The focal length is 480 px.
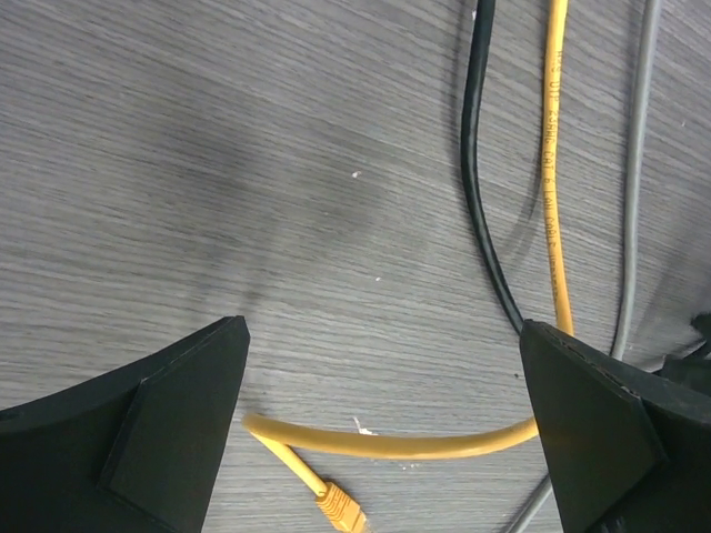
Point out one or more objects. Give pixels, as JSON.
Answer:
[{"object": "yellow cable", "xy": [548, 200]}]

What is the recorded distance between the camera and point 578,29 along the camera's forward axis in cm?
18.8

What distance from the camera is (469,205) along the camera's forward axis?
0.654 feet

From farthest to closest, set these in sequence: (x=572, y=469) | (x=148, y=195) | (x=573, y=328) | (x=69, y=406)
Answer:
1. (x=573, y=328)
2. (x=148, y=195)
3. (x=572, y=469)
4. (x=69, y=406)

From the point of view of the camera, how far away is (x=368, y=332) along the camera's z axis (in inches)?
8.29

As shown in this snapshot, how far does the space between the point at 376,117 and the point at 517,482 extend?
23.4 centimetres

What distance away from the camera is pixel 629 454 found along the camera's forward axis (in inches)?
3.04

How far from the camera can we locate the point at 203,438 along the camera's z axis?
0.386 ft

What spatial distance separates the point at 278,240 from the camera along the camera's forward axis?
18.3 cm

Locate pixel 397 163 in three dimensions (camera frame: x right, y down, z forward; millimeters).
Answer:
(16, -40, 186)

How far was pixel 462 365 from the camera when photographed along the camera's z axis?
0.236 m

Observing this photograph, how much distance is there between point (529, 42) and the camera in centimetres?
18.3

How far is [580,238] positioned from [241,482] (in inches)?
7.74

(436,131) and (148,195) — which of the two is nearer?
(148,195)

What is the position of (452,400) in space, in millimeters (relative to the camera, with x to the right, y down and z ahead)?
(50, 68, 242)

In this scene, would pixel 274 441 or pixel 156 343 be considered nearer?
pixel 156 343

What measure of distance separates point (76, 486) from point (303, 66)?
13.7cm

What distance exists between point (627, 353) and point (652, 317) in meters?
0.026
